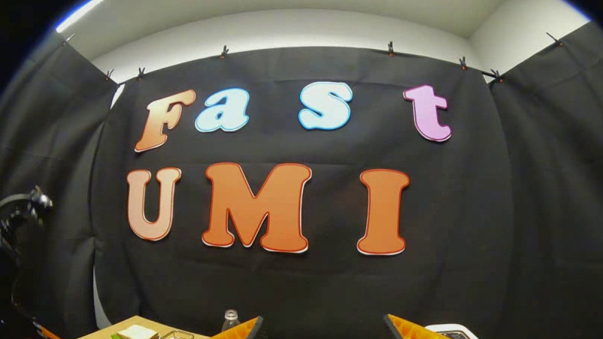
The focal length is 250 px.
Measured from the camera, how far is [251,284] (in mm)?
655

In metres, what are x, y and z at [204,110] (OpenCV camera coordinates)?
(-0.359, -0.275, 0.874)

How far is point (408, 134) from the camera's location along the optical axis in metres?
0.759

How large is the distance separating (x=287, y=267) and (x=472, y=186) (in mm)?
674

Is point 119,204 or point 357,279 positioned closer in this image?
point 357,279

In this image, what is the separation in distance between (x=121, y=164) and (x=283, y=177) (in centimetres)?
75.6

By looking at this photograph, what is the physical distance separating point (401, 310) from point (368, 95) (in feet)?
2.622

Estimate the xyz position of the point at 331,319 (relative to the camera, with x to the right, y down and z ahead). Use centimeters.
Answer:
(8.6, 48.7, 59.0)

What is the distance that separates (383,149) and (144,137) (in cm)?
92.0

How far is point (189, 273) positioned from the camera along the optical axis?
0.695m

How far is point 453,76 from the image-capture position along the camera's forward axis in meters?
0.847

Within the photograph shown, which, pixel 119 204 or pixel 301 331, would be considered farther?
pixel 119 204

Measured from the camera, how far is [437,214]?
66.7 cm

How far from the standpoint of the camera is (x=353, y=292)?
612 millimetres

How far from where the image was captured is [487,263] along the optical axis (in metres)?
0.595

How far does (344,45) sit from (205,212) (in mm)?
925

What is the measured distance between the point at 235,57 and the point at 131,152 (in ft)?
2.047

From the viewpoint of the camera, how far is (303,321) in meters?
0.597

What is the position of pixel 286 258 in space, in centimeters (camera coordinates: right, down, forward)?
(-4.4, 28.6, 66.5)

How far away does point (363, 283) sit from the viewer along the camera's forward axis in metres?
0.617

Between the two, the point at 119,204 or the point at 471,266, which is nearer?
the point at 471,266
